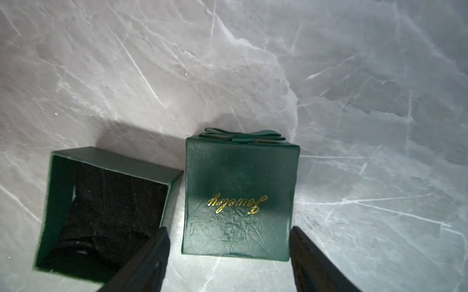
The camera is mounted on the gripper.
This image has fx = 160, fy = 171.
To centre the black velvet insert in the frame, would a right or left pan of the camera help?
left

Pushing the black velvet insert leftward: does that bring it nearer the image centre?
no

